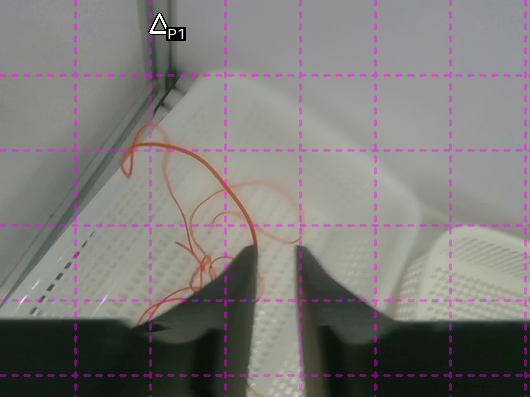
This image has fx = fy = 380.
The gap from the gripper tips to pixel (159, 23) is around 36.3 cm.
